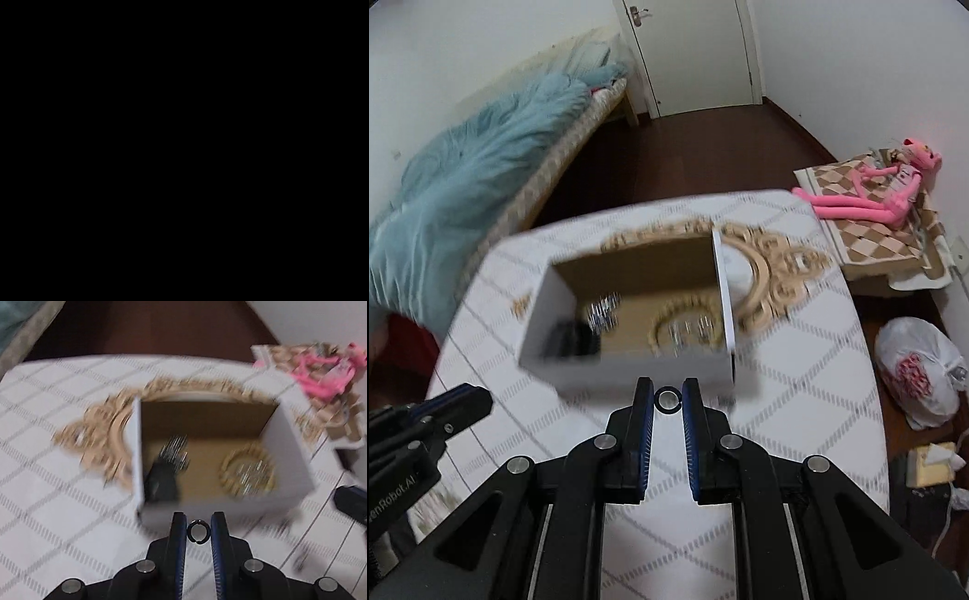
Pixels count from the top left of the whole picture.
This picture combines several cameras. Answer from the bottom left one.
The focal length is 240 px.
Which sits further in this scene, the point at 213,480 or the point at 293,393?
the point at 293,393

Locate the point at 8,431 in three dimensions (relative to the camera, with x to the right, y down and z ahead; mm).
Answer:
(-249, -28, 278)

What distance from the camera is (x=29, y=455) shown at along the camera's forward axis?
0.873ft

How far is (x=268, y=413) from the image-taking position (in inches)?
11.57

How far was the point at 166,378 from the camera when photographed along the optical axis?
0.375m

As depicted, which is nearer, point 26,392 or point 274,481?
point 274,481

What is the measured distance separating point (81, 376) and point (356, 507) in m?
0.391

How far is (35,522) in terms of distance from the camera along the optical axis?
22.4cm

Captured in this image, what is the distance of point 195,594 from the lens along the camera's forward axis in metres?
0.212

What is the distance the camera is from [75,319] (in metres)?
1.255

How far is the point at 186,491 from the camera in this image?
0.898 feet

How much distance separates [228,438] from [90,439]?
0.181 meters

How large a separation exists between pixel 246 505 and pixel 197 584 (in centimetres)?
9.5

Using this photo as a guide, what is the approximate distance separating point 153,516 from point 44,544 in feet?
0.423

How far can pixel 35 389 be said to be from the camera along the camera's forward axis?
1.069ft

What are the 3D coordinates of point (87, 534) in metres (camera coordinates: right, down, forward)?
(-0.102, 0.087, 0.230)

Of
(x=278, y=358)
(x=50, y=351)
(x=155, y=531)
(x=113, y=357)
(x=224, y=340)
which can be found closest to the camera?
(x=155, y=531)
